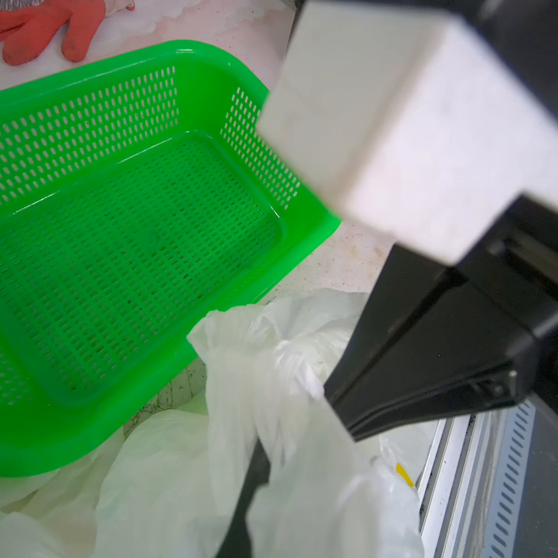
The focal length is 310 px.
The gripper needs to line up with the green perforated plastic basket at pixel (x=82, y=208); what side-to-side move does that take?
Around 21.2 centimetres to the left.

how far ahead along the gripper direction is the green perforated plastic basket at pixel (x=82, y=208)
About 27.4 centimetres along the axis.

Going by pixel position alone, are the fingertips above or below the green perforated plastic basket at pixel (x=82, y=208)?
In the image, the fingertips are below the green perforated plastic basket at pixel (x=82, y=208).

